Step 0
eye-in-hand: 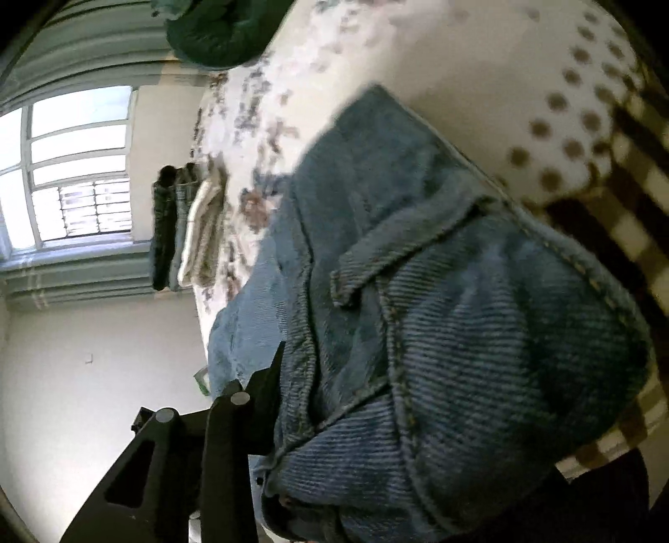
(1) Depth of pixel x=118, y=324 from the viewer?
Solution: 1.75 m
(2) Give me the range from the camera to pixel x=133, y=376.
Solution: 1.55 m
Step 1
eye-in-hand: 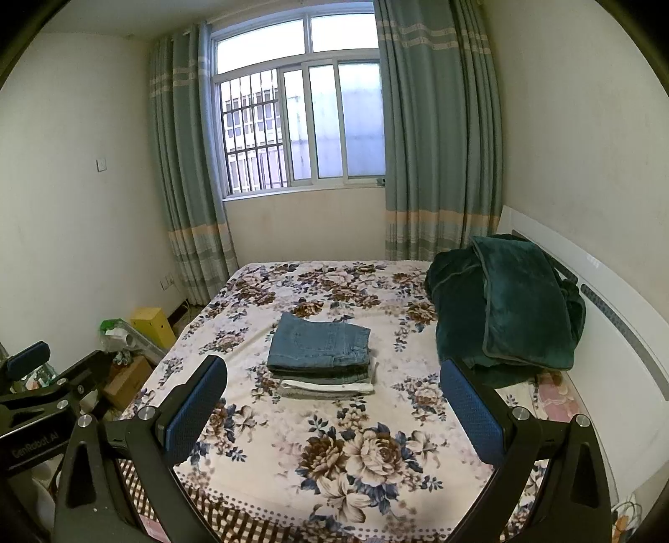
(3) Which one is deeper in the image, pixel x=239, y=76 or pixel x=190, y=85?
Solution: Pixel x=239, y=76
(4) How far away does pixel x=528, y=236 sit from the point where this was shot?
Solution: 1.20 m
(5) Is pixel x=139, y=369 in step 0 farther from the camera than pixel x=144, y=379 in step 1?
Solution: Yes
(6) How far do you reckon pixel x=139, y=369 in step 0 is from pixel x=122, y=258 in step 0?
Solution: 0.93 m
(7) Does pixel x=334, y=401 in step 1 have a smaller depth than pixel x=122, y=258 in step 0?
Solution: Yes
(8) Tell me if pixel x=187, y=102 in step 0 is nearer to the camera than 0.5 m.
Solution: No
